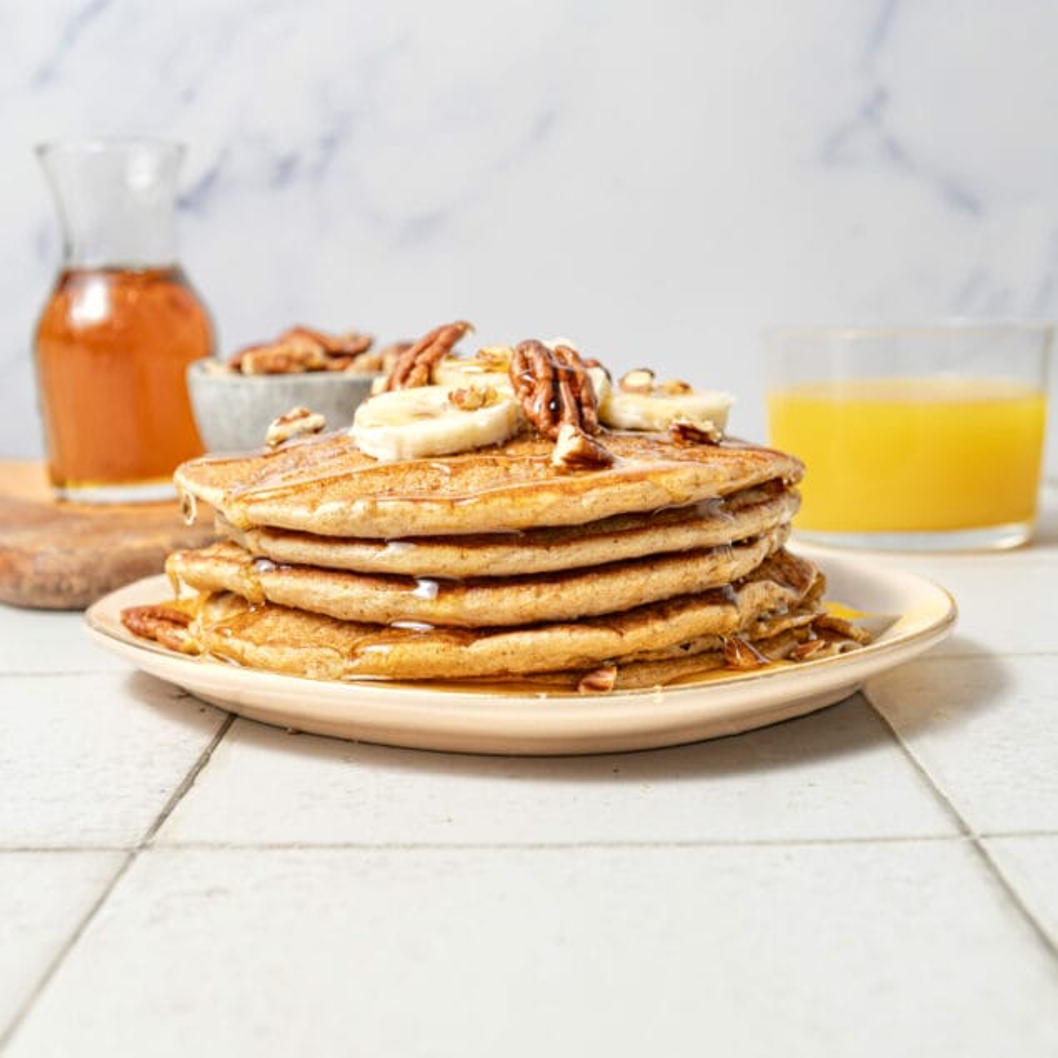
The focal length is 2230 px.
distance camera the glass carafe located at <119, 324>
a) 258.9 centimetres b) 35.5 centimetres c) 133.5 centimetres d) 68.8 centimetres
d
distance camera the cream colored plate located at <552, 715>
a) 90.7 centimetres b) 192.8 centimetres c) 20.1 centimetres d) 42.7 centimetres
d
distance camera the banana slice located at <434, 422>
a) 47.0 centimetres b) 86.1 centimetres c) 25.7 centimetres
a
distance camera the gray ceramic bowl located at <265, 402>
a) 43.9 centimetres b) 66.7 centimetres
b
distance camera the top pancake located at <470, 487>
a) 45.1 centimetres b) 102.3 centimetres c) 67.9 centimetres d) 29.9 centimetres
a
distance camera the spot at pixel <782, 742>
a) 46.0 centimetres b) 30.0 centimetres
a
